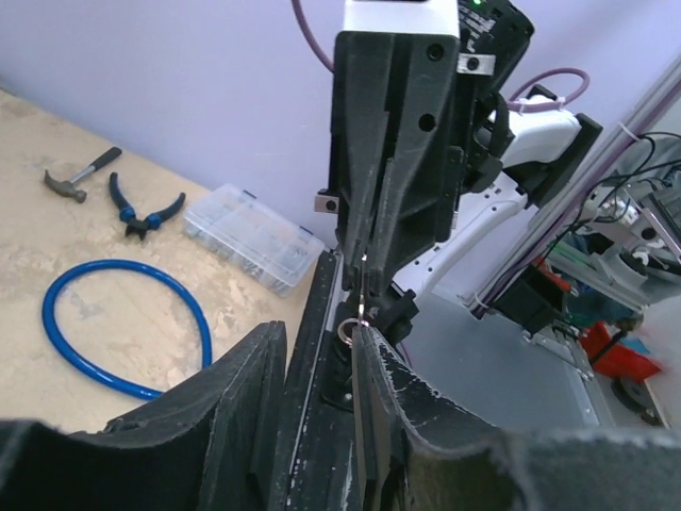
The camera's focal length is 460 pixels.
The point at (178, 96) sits 31.0 inches from the camera.
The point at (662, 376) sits 98.4 inches from the camera.
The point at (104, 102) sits 32.0 inches from the camera.
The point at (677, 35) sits 25.4 inches from the camera.
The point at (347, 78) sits 8.4 inches from the camera.
